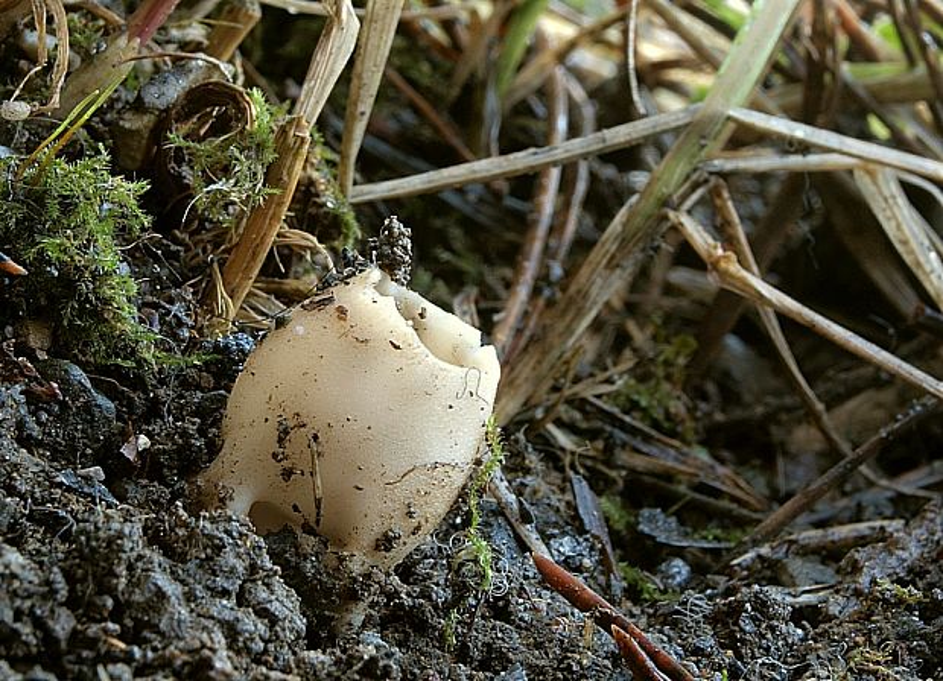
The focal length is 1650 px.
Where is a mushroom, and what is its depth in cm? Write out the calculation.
Location: (356, 420)
Edge pixels: (253, 520), (463, 323)
Apparent size = √((463 - 253)² + (520 - 323)²) = 288 px
Actual size ≈ 1.7 cm
Depth = focal length × actual size / apparent size = 1650 × 1.7 / 288 = 9.7 cm
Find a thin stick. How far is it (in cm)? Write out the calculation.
Location: (527, 158)
Edge pixels: (350, 201), (694, 116)
Apparent size = √((694 - 350)² + (201 - 116)²) = 354 px
Actual size ≈ 2.7 cm
Depth = focal length × actual size / apparent size = 1650 × 2.7 / 354 = 12.6 cm
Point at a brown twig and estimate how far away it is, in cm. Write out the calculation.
Location: (537, 222)
Edge pixels: (504, 353), (561, 67)
Apparent size = √((561 - 504)² + (353 - 67)²) = 292 px
Actual size ≈ 2.5 cm
Depth = focal length × actual size / apparent size = 1650 × 2.5 / 292 = 14.1 cm
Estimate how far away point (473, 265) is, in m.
0.149
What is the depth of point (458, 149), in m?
0.155
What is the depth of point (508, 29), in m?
0.161
